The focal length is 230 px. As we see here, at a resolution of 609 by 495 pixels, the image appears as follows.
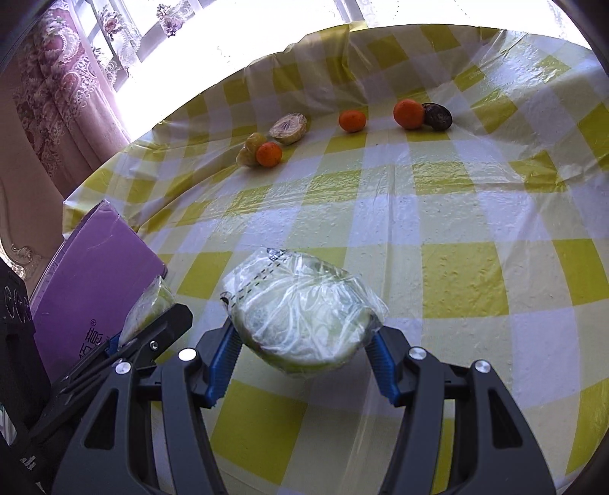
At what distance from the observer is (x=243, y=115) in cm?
42.6

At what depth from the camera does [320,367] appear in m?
0.08

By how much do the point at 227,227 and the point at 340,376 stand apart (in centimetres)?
21.0

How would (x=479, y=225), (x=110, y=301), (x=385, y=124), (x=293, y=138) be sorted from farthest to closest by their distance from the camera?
(x=293, y=138)
(x=385, y=124)
(x=110, y=301)
(x=479, y=225)

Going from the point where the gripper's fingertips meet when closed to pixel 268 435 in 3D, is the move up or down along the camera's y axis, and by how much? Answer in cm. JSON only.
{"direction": "down", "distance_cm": 6.9}

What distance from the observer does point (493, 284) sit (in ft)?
0.36

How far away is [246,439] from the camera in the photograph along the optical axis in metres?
0.10

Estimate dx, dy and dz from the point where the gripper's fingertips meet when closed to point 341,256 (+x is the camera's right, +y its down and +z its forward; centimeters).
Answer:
(2.7, -3.3, 4.3)

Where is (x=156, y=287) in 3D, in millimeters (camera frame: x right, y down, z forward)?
(-101, 25, 138)

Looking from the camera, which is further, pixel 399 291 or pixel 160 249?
pixel 160 249

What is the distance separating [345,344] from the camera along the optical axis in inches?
3.25

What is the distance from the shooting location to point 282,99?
0.39 metres

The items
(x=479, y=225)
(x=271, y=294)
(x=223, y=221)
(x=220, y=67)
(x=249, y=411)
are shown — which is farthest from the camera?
(x=220, y=67)

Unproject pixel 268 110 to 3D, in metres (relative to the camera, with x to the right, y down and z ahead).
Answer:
(-0.070, -0.283, 0.412)

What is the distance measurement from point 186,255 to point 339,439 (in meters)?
0.26

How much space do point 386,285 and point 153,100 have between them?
744 millimetres

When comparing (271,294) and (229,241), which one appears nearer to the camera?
(271,294)

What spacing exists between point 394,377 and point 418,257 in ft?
0.33

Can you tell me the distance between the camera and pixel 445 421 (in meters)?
0.08

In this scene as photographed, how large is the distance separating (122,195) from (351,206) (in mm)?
477

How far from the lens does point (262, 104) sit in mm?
404

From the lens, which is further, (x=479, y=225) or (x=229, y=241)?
(x=229, y=241)

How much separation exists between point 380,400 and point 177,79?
730mm

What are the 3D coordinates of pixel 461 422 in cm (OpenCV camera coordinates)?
(5.4, 5.8, 4.9)

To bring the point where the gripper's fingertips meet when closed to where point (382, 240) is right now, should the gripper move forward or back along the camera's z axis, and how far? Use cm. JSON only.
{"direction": "forward", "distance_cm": 3.7}

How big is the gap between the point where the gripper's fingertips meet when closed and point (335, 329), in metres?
0.04

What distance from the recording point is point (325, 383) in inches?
4.55
